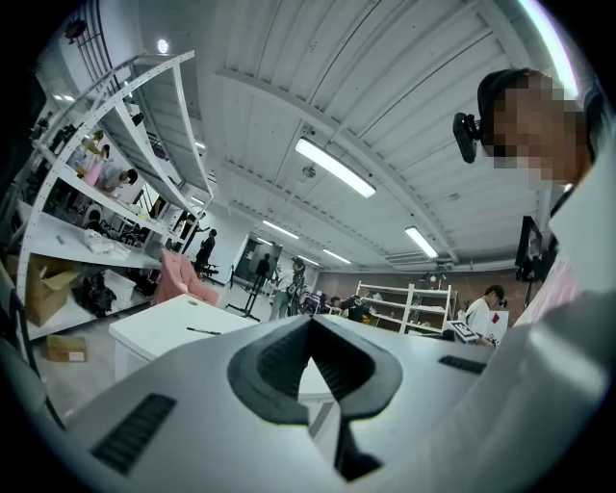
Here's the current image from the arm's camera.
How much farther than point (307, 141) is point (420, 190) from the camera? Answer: Roughly 0.35 m farther from the camera.
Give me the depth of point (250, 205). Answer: Approximately 4.36 m.
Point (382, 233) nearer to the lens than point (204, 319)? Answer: No.
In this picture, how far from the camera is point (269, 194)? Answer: 3.44 m or so.
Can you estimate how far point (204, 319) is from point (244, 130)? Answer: Roughly 2.55 m in a straight line.
